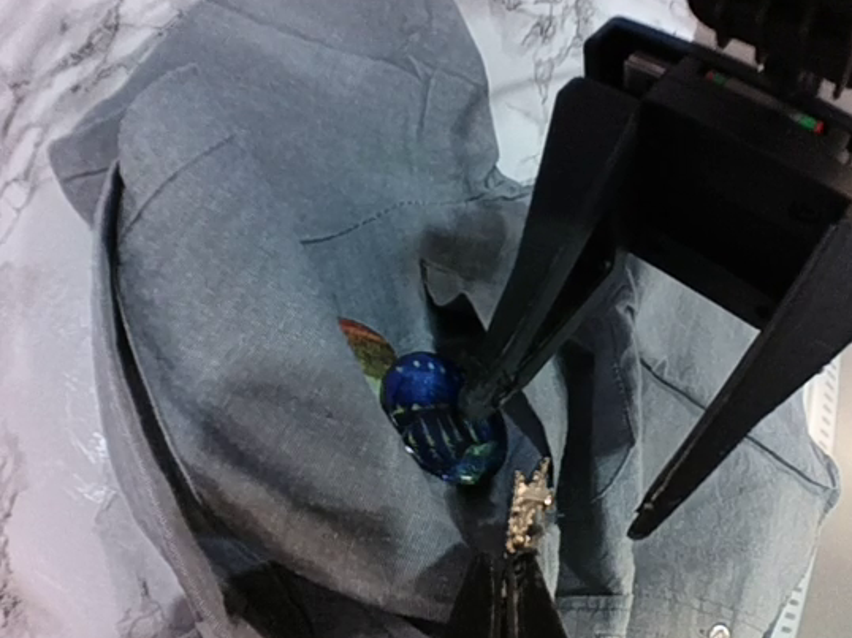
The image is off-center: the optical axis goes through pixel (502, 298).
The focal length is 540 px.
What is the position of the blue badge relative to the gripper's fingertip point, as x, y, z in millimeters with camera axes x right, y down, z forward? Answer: [-12, -12, 49]
